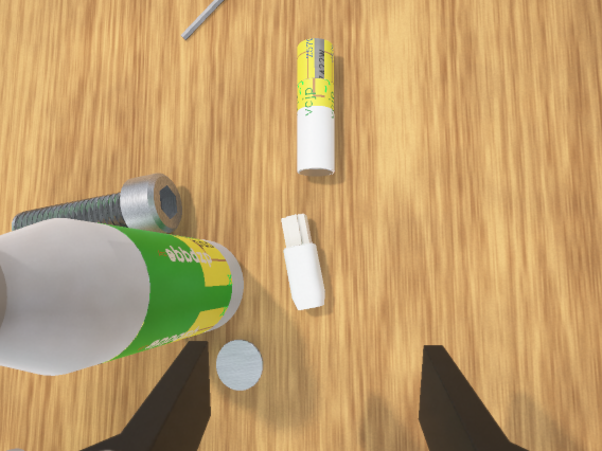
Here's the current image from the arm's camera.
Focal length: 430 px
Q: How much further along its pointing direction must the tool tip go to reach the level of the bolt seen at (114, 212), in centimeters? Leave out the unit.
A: 10.4
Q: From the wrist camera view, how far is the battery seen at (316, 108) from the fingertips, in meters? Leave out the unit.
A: 0.131
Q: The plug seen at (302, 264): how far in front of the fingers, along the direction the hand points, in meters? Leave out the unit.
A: 0.087
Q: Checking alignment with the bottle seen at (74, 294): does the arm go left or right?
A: left
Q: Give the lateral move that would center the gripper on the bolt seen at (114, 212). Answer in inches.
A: left: 4.0
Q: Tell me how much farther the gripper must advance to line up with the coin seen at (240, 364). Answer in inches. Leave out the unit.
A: 3.5
